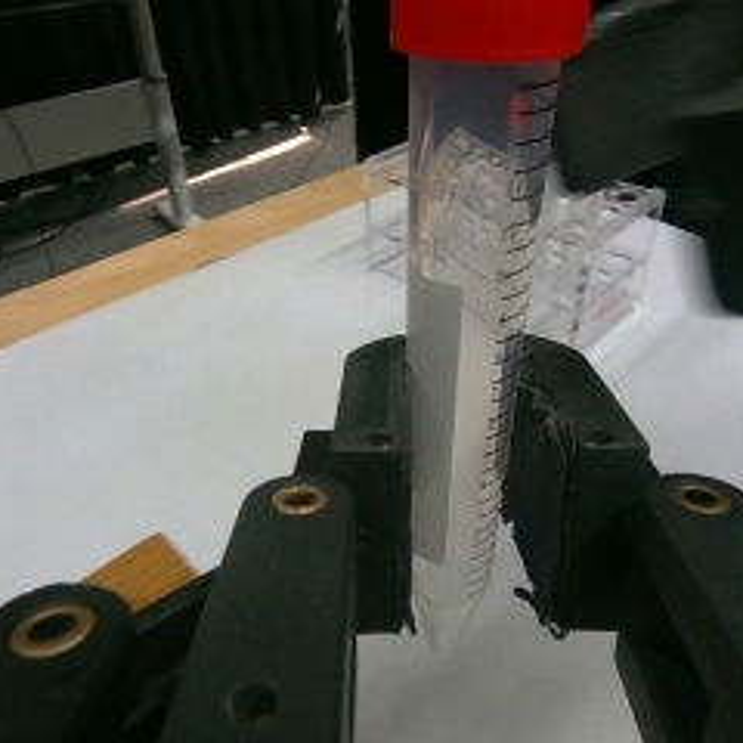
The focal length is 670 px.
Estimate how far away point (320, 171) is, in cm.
217.4
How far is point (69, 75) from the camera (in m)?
1.884
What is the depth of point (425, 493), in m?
0.093
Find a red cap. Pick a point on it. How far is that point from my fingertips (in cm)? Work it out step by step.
Where the fingertips would meet: pixel (453, 417), depth ≈ 11.4 cm
Red cap: pixel (490, 29), depth ≈ 6.4 cm
Forward = object depth − fingertip depth = 6.4 − 11.4 = -5.0 cm
Right of the fingertips ≈ -0.1 cm
Down from the fingertips ≈ -4.1 cm
Distance = √(forward² + right² + down²) = √((-5.0)² + (-0.1)² + (-4.1)²) = 6.5 cm
